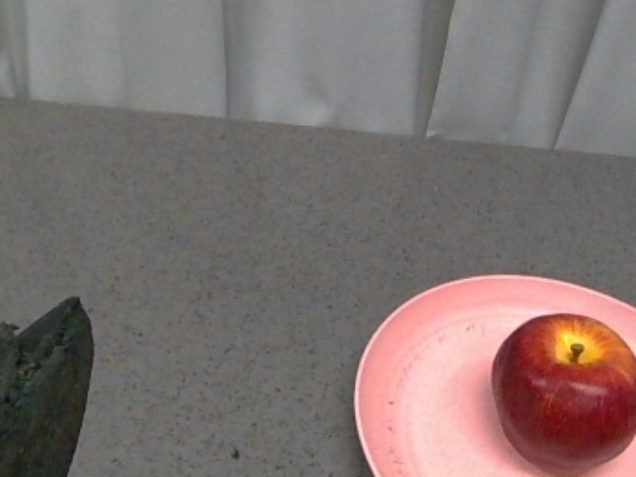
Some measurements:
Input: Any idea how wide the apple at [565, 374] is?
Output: 7.7 cm
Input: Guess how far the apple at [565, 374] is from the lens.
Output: 36.9 cm
